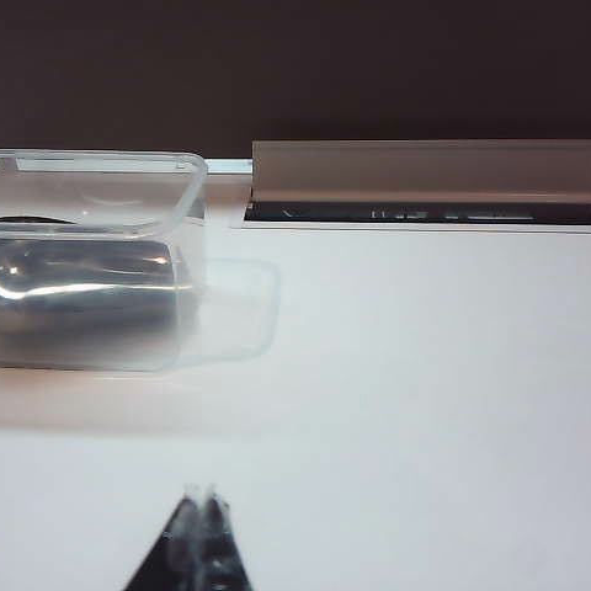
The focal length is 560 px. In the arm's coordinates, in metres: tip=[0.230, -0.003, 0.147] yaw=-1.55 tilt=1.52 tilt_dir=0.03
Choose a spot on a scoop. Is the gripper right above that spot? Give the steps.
Scoop: at (26, 286)
Spot straight below the gripper: below the image
Error right in the image ≈ -0.134 m
Error up in the image ≈ 0.234 m
Image right, in the arm's axes = (cos(yaw), sin(yaw)) = (cos(-1.55), sin(-1.55)) = (0.021, -1.000)
Image up, in the arm's axes = (-sin(yaw), cos(yaw)) = (1.000, 0.021)
Move = error right × image right + error up × image up = -0.134 × (0.021, -1.000) + 0.234 × (1.000, 0.021) = (0.231, 0.139) m
Target = tip + move = (0.230, -0.003) + (0.231, 0.139) = (0.461, 0.136) m
Distance to move = √(0.231² + 0.139²) = 0.270 m
Lined up (within 0.02 m)? 0.270 ≥ 0.02, so no
